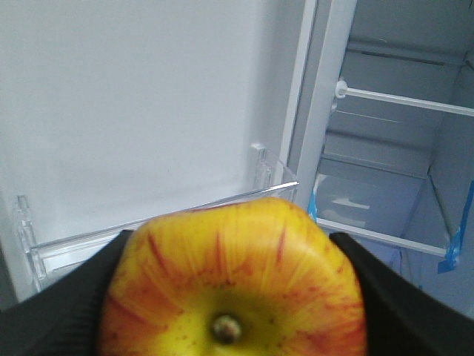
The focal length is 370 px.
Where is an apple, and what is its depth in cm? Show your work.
Position in the image: (242, 278)
Edges: (112, 277), (355, 277)
Span in the image = 355 − 112 = 243 px
True span ≈ 5.7 cm
Distance from the camera = focal length × true span / span in the image = 370 × 5.7 / 243 = 8.7 cm
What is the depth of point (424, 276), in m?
0.919
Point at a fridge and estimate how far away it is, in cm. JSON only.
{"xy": [147, 109], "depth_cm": 36.1}
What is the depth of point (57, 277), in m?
0.343
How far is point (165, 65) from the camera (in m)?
0.351
